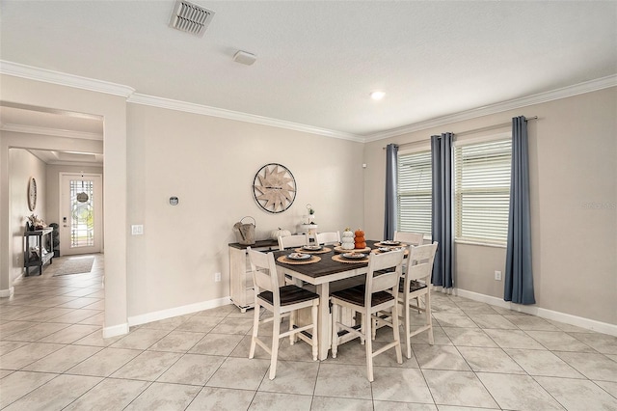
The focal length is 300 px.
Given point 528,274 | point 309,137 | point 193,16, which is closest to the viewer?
point 193,16

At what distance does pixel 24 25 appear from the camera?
2.12 meters

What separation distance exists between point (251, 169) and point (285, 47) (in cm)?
214

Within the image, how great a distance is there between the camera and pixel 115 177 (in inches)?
124

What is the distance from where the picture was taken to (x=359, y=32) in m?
2.24

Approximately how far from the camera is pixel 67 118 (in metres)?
4.15

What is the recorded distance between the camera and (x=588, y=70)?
2918 mm

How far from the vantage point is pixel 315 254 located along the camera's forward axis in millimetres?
3105

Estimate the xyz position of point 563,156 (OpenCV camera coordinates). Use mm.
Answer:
(2875, -549, 3395)

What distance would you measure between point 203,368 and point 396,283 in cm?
179

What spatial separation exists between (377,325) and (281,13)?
9.66ft

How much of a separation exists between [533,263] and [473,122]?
1985 mm

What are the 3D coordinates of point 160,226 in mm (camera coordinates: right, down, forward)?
(-1787, 250, 3637)

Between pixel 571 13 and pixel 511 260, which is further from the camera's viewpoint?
pixel 511 260

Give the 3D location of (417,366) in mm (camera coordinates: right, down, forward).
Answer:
(926, 1359, 2549)

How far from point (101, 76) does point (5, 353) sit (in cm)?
273

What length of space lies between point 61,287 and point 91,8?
4.91 meters

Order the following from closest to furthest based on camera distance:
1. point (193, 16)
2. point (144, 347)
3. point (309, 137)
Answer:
point (193, 16), point (144, 347), point (309, 137)

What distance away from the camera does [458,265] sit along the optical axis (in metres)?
4.38

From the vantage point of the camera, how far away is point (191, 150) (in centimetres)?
384

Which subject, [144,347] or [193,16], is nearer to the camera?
[193,16]

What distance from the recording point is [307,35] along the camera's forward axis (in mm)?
2264

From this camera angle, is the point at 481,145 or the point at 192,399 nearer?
the point at 192,399
